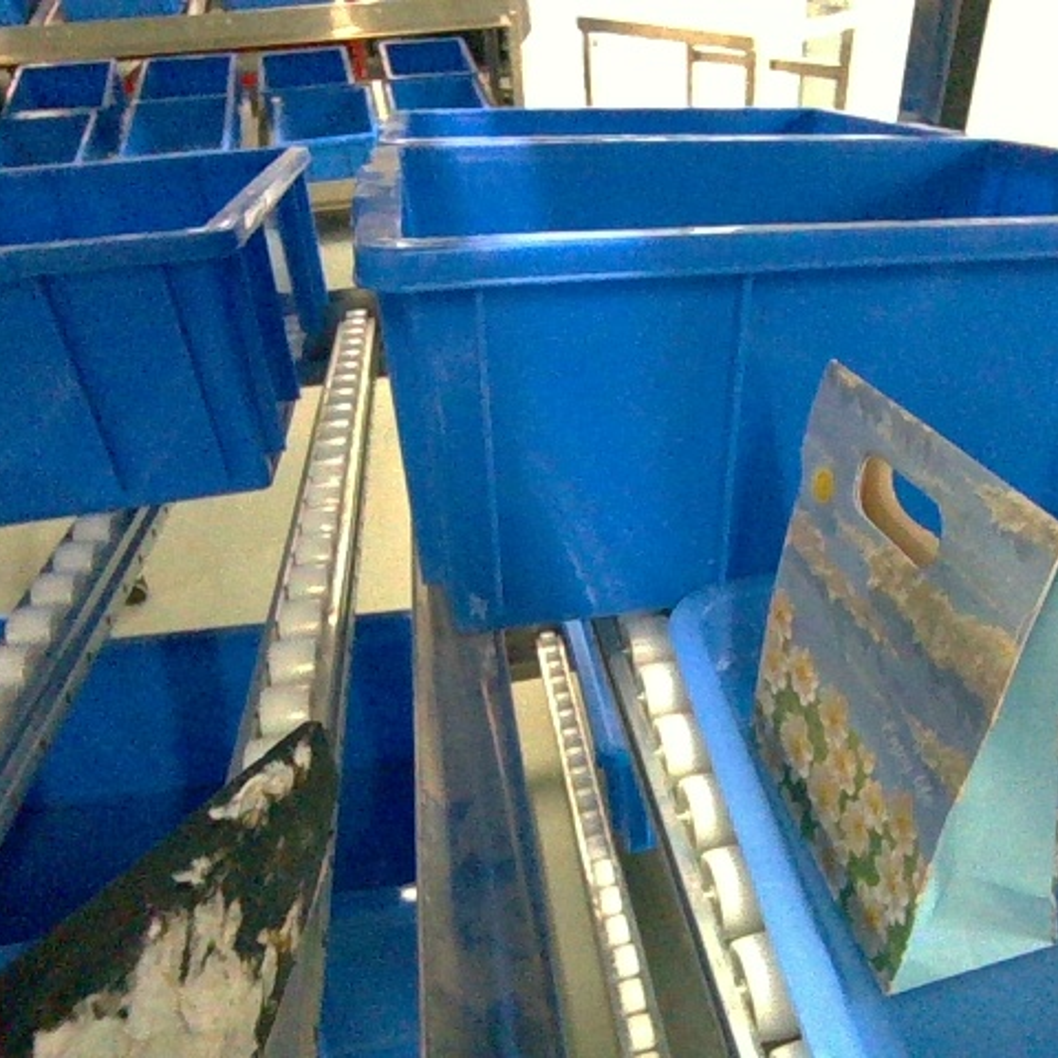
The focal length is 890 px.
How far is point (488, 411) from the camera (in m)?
0.34
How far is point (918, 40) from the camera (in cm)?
78.9
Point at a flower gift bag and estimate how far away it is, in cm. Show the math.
Position in the image: (911, 673)
Opposite edges: (898, 991), (922, 425)
Span in the image = √((922 - 898)² + (991 - 425)²) = 567 px
True span ≈ 16.6 cm
Depth = focal length · true span / span in the image = 890 · 16.6 / 567 = 26.1 cm
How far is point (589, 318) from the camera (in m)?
0.33
